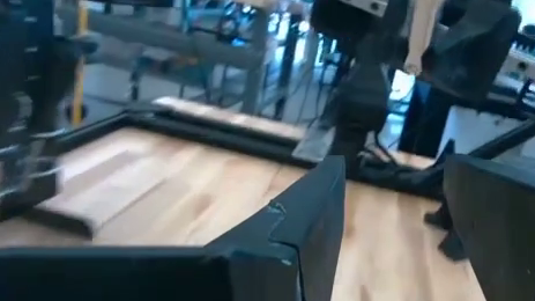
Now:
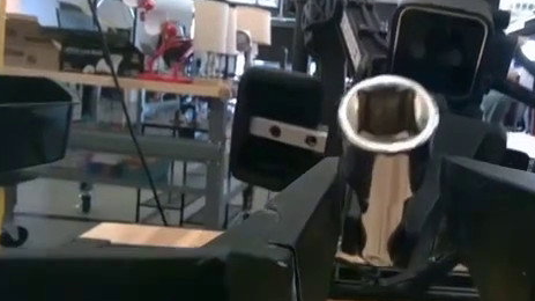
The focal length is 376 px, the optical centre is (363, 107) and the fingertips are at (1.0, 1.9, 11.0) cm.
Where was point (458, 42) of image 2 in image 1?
out of view
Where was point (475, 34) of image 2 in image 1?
out of view
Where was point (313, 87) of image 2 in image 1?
out of view
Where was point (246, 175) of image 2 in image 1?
[323, 29]
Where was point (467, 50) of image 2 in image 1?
out of view
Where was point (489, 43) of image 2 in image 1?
out of view
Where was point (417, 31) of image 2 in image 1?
out of view
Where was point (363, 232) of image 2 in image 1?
[408, 47]
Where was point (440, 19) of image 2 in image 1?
out of view
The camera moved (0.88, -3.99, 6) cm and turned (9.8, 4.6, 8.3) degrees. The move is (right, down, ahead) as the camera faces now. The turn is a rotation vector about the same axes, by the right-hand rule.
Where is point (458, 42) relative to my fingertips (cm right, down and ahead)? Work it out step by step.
In image 1: out of view, so can't triangulate
Estimated depth ≈ 18.4 cm
Right of the camera = (x - centre x) × depth / focal length = (458 - 363) × 18.4 / 376 = 4.6 cm
Down from the camera = (y - centre y) × depth / focal length = (42 - 107) × 18.4 / 376 = -3.2 cm
From the fingertips = (right, down, depth) - fingertips = (4.6, -3.2, 18.4) - (1.0, 1.9, 11.0) = (3.6, -5.1, 7.4) cm
Between the fingers? no
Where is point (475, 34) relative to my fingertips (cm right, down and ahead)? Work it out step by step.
In image 1: out of view, so can't triangulate
Estimated depth ≈ 18.1 cm
Right of the camera = (x - centre x) × depth / focal length = (475 - 363) × 18.1 / 376 = 5.4 cm
Down from the camera = (y - centre y) × depth / focal length = (34 - 107) × 18.1 / 376 = -3.5 cm
From the fingertips = (right, down, depth) - fingertips = (5.4, -3.5, 18.1) - (1.0, 1.9, 11.0) = (4.4, -5.4, 7.1) cm
Between the fingers? no
